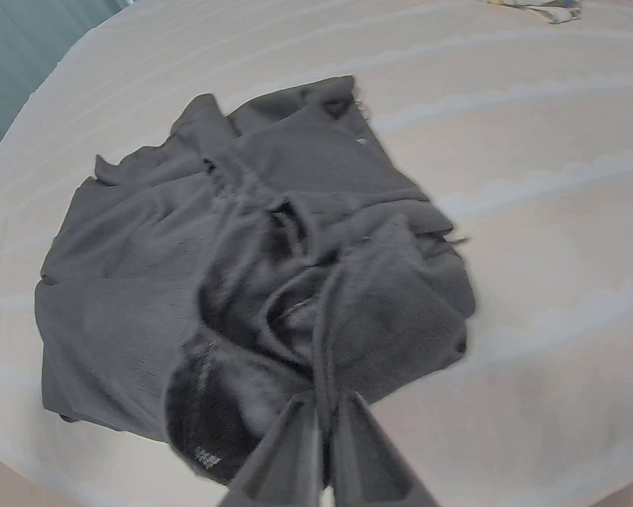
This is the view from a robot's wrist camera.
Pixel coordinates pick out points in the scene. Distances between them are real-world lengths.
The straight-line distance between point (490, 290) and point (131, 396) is 7 inches.
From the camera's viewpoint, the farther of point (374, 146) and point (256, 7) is point (256, 7).
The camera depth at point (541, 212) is 5 inches.
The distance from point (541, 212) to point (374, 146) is 4 inches.
